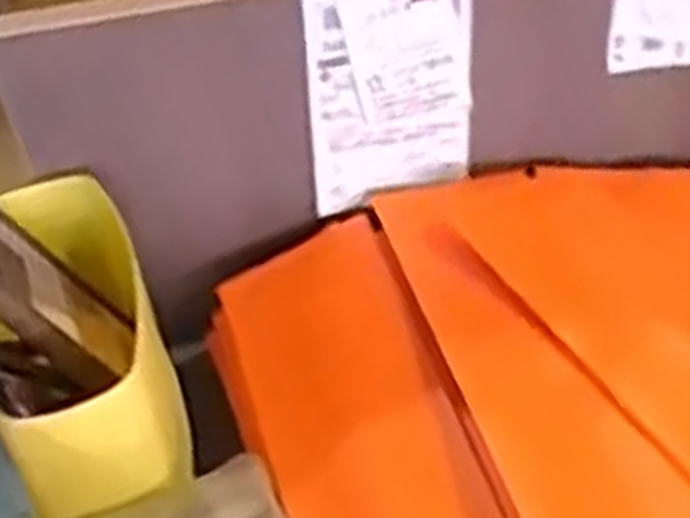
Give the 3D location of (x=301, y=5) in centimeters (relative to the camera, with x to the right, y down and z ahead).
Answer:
(-1.9, -11.2, 54.1)

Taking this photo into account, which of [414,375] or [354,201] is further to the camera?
[354,201]

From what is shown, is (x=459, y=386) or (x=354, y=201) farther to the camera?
(x=354, y=201)

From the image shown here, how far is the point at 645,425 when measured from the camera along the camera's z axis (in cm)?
49.1

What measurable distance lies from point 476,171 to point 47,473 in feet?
0.817

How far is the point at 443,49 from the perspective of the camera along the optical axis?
1.831 ft

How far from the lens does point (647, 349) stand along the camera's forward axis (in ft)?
1.663

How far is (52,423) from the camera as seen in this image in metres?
0.474

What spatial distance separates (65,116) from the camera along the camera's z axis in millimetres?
637

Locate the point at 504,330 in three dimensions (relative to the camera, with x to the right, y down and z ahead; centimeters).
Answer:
(6.7, 3.0, 51.4)

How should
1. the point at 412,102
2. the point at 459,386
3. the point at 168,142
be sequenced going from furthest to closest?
the point at 168,142 → the point at 412,102 → the point at 459,386

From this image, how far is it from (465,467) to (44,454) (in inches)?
6.44

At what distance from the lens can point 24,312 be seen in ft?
1.718

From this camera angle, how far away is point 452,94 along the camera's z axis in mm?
575

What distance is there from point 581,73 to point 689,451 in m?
0.189

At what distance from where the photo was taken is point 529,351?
0.507 metres

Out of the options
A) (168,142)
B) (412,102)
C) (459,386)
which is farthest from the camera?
(168,142)

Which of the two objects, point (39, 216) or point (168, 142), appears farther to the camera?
point (168, 142)

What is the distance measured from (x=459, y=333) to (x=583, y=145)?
0.467 ft

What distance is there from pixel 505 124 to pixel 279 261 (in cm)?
12.7

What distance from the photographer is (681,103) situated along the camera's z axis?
59.3cm

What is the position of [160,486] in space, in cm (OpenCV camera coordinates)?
(-7.6, 9.3, 51.7)

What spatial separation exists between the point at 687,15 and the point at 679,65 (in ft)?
0.094
